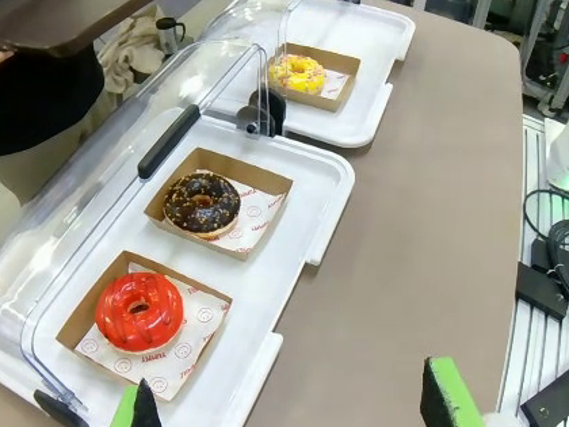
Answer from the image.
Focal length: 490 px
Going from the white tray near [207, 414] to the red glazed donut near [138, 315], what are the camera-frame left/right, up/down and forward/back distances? 2.8 inches to the left / 3.6 inches up / 1.3 inches forward.
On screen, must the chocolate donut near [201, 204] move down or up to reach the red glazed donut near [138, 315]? Down.
